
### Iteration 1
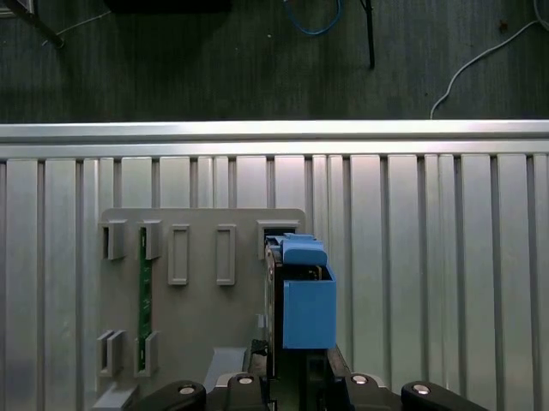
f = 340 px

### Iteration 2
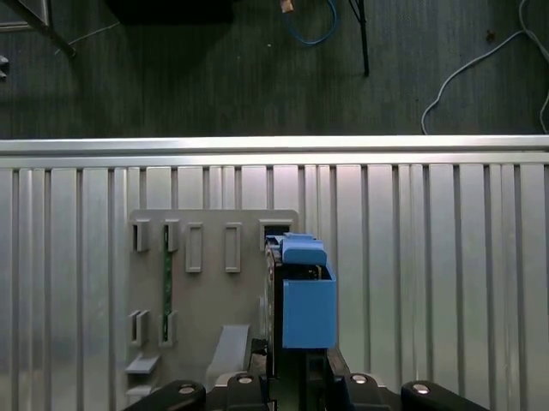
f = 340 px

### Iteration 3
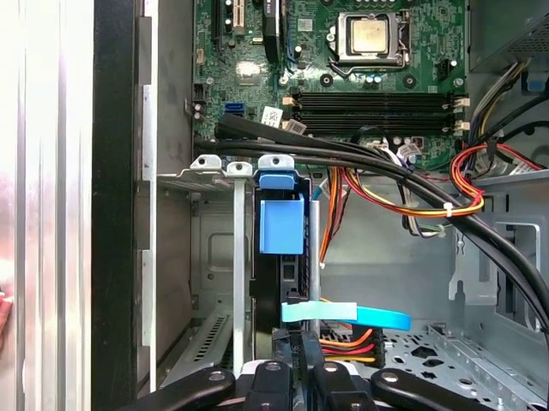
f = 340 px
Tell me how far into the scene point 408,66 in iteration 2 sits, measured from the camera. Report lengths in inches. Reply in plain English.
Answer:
The camera is 50.5 inches from point 408,66 in iteration 2.
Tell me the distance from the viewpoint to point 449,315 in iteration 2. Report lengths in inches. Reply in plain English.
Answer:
Point 449,315 in iteration 2 sits about 16.8 inches away.
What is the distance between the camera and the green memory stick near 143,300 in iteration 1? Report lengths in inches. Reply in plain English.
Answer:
Roughly 12.6 inches.
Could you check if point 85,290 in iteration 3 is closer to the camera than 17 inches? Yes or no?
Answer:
yes
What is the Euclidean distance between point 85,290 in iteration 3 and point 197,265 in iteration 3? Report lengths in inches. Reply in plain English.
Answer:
roughly 4.4 inches
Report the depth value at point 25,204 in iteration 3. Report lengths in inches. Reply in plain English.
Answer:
Maybe 12.8 inches.
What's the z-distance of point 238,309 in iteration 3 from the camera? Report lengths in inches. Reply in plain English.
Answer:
I'd estimate 6.6 inches.
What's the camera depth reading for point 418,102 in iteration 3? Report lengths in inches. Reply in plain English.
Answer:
I'd say 11.7 inches.
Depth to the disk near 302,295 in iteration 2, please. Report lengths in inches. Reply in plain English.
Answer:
The depth is 4.7 inches.
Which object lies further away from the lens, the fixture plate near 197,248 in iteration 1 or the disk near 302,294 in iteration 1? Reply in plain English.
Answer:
I'd go with the fixture plate.
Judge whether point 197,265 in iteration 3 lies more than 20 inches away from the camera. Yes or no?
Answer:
no
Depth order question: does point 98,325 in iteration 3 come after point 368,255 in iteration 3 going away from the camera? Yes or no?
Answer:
no
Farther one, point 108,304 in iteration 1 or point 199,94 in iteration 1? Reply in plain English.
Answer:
Looks like point 199,94 in iteration 1.
